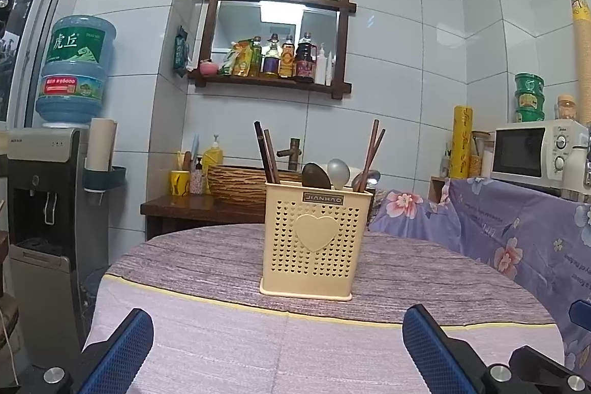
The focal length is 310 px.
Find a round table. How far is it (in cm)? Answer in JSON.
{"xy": [277, 388], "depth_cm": 23.7}
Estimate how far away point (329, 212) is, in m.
0.399
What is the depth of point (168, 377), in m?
0.230
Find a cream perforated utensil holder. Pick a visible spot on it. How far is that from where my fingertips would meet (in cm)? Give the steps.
Where the fingertips would meet: at (277, 301), depth ≈ 13.1 cm
Cream perforated utensil holder: at (314, 242), depth ≈ 40.8 cm
Ahead = object depth - fingertip depth = 40.8 - 13.1 = 27.7 cm
Right of the fingertips ≈ 4.9 cm
Down from the fingertips ≈ -0.6 cm
Total distance = sqrt(ahead^2 + right^2 + down^2) = sqrt(27.7^2 + 4.9^2 + (-0.6)^2) = 28.1 cm
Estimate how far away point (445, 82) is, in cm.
139.2
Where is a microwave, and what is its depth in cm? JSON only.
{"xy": [531, 151], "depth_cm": 84.4}
